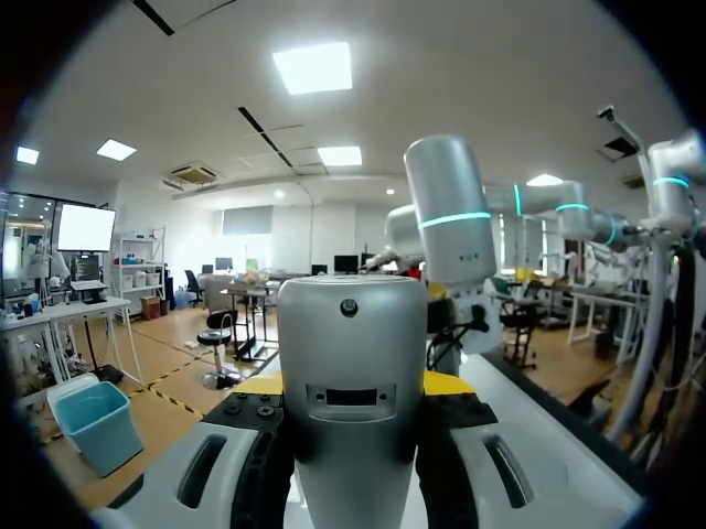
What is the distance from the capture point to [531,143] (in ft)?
6.714

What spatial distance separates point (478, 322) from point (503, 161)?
3.651 m

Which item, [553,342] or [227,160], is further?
[227,160]

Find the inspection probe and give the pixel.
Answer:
[351,331]

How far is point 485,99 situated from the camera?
1.541 metres

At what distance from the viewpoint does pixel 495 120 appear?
72.35 inches

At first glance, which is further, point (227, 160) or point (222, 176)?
point (222, 176)

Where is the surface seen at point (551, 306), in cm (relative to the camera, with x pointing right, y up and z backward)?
(374.9, -66.8, -338.0)

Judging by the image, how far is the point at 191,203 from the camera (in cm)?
427.6

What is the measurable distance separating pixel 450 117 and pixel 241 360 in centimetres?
344.1

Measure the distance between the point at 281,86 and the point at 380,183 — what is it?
281.3 cm

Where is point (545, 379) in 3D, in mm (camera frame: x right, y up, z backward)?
(1740, -998, -1480)

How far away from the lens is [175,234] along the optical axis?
393.1cm

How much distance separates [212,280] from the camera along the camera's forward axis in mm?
3898

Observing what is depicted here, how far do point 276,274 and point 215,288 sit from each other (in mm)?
1365

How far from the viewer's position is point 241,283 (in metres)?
2.146

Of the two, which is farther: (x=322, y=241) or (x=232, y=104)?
(x=322, y=241)

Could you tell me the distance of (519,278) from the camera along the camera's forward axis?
3.788 m
